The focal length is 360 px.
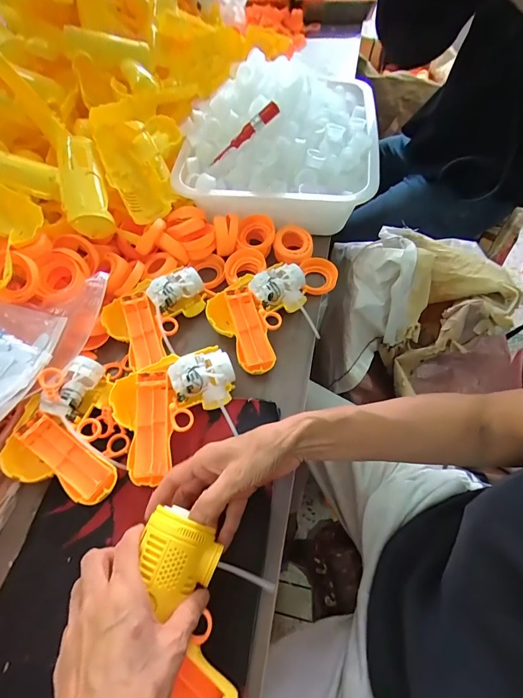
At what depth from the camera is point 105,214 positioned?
0.45 meters

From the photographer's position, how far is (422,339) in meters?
0.63

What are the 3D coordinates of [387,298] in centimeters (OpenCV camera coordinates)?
(18.1, -7.3, 51.3)

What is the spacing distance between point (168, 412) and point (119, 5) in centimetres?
76.2

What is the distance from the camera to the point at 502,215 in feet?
2.73

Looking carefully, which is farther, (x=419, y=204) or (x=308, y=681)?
(x=419, y=204)

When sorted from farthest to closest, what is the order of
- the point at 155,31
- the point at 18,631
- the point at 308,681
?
the point at 155,31
the point at 308,681
the point at 18,631

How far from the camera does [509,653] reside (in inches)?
7.45

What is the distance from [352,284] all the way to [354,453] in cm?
28.6

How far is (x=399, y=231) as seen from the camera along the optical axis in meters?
0.65

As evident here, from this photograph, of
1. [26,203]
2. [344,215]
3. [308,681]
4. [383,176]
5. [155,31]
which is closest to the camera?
[308,681]

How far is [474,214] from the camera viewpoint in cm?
81.3

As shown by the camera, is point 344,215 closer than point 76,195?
No

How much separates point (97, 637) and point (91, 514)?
156 millimetres

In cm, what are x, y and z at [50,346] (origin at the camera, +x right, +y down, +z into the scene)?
(-24.1, -0.3, 40.7)

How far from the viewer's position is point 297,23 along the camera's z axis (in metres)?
1.06

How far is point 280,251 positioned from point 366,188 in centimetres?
13.9

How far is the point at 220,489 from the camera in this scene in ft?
0.96

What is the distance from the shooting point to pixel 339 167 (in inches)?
20.26

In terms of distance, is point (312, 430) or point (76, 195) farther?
point (76, 195)

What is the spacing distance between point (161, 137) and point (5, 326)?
34.6cm

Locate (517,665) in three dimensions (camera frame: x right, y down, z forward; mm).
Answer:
(131, 162, 182)

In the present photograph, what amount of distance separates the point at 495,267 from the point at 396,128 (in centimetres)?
72.6
